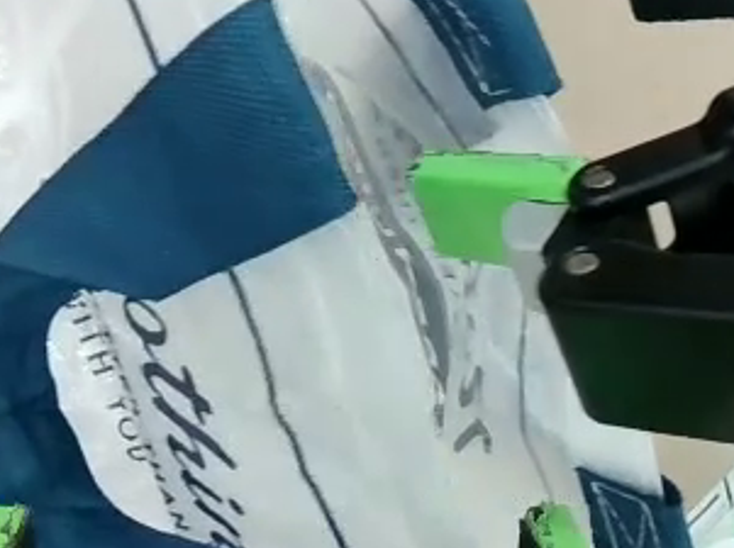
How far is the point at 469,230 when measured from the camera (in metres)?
0.15

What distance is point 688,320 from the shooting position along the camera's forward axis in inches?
4.09

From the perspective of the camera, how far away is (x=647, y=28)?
21.92 inches

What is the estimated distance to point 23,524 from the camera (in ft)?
0.40

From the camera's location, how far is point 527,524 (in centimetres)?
13.0

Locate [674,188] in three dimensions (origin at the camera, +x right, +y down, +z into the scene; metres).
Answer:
(0.045, -0.012, 0.123)

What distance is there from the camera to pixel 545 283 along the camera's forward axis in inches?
4.66

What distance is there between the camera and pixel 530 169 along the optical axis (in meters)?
0.14

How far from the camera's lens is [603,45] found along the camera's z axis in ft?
1.76

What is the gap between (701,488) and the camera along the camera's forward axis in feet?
1.95

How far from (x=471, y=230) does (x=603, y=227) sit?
0.03 metres

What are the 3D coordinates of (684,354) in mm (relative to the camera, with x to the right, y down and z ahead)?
(40, 10, 107)

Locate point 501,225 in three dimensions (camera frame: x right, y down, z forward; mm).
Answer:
(22, -8, 141)
